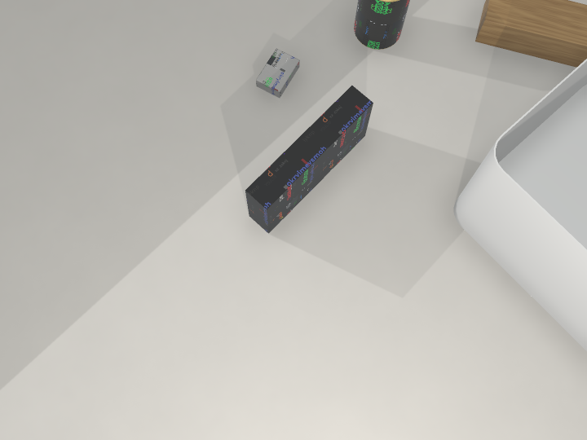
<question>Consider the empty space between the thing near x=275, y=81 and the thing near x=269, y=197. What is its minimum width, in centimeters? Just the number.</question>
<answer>8.6</answer>
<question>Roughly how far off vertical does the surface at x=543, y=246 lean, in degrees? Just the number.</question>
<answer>0</answer>
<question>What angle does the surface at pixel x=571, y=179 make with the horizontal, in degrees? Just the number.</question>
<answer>0</answer>
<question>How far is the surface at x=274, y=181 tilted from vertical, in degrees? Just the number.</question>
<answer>90</answer>
